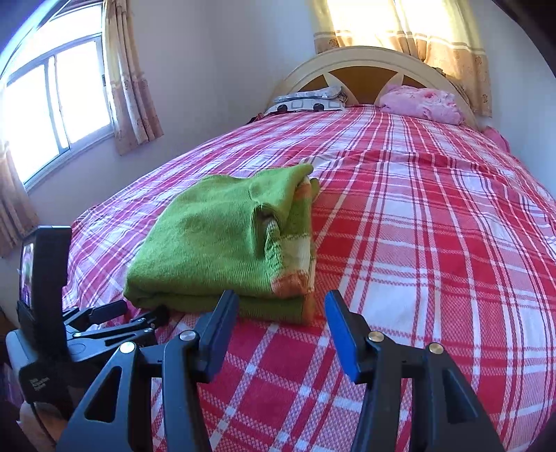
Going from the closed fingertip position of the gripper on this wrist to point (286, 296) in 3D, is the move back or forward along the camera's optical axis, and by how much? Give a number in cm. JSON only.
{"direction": "forward", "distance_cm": 4.1}

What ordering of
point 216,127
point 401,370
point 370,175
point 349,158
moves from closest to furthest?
point 401,370 < point 370,175 < point 349,158 < point 216,127

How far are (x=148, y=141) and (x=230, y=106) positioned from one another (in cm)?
101.7

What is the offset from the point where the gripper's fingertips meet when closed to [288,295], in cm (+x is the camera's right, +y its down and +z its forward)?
(0.5, 0.9, 4.0)

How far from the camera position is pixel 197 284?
0.182 m

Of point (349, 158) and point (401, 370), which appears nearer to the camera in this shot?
point (401, 370)

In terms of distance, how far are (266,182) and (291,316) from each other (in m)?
0.197

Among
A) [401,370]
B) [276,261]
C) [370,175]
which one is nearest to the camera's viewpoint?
[401,370]

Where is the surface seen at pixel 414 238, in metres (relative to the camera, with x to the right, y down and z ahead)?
(0.152, -0.001, 0.209)

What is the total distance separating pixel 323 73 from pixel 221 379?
76.57 inches

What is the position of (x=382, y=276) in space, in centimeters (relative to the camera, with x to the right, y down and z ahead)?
(9.4, 3.4, 18.0)

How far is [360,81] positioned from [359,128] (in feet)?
3.486

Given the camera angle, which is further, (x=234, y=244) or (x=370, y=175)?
(x=370, y=175)

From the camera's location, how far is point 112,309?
0.588 feet

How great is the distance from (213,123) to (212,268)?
2.118m

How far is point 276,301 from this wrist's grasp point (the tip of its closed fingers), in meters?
0.047

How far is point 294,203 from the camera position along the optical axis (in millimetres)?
261

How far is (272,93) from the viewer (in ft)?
5.420

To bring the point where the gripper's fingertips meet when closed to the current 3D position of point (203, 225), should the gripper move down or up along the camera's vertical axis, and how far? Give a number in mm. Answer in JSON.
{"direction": "up", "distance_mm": 53}

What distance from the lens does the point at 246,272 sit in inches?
7.34

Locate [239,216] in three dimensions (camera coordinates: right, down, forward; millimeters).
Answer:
(-46, -26, 235)

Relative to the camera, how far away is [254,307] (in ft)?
0.569

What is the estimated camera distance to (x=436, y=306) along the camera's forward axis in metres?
0.141

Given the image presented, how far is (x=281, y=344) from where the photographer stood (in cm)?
14.8

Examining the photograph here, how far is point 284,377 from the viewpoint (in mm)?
127

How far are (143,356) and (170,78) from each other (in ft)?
6.864

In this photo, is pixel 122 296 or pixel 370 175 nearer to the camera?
pixel 122 296
